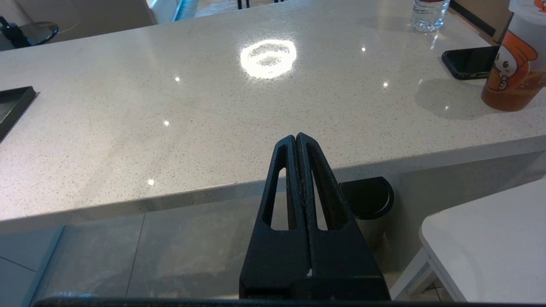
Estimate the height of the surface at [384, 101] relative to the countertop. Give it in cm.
approximately 0.0 cm
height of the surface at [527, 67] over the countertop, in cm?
approximately 7.7 cm
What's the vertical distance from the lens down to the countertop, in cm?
approximately 30.3 cm
